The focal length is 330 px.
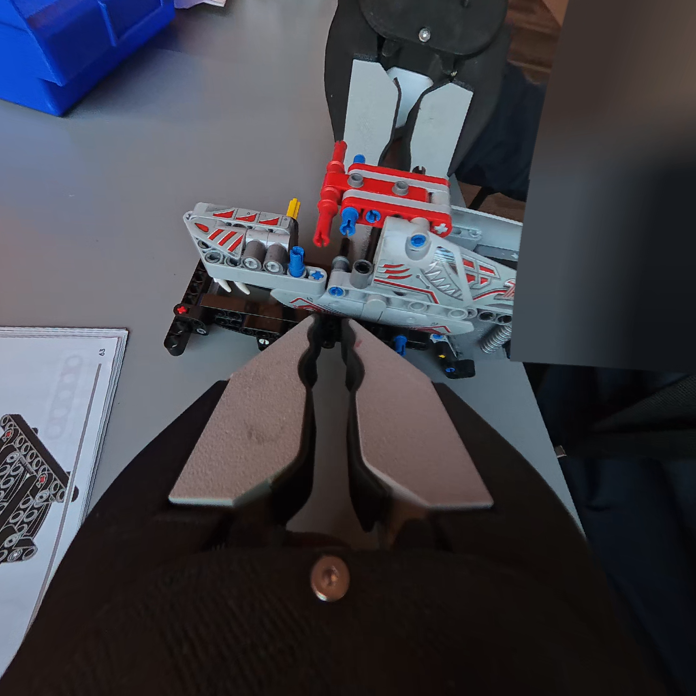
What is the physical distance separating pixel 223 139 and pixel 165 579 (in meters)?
0.286

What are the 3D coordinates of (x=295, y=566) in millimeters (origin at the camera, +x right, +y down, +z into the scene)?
(-8, 34, 50)

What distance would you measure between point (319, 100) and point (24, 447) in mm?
335

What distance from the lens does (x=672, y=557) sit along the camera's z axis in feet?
0.610

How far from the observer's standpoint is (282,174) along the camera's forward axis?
243 millimetres

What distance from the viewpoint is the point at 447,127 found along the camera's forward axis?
0.172 meters

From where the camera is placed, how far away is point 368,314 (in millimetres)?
137

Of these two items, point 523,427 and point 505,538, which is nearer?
point 505,538

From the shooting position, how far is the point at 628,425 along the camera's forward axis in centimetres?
21.6

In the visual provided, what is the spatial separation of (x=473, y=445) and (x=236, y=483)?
0.054m

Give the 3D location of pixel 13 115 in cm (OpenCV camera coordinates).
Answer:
(-22.4, -15.5, 20.9)

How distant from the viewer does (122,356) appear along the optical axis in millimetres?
157

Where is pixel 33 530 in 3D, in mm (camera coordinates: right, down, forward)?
(-121, 70, 119)

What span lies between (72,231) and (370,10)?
0.637 feet

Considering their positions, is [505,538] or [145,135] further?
[145,135]

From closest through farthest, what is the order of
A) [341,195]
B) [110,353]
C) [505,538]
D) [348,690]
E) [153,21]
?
[348,690]
[505,538]
[341,195]
[110,353]
[153,21]

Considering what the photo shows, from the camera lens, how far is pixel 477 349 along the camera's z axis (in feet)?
0.558

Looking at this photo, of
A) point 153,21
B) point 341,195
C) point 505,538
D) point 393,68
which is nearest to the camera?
point 505,538

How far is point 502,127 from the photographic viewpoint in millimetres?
257

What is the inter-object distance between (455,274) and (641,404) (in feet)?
0.600

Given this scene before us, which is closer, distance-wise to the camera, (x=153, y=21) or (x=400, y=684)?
(x=400, y=684)

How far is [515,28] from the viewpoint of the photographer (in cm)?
292.9

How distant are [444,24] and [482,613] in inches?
8.80
